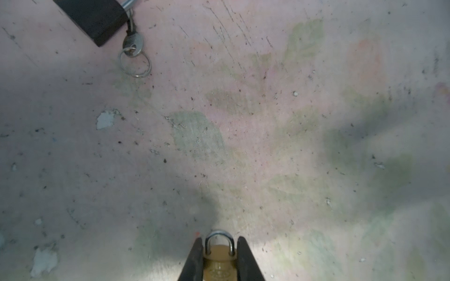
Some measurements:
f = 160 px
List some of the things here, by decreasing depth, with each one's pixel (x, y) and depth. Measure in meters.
1. silver key: [133, 39]; 0.112 m
2. black padlock: [99, 20]; 0.101 m

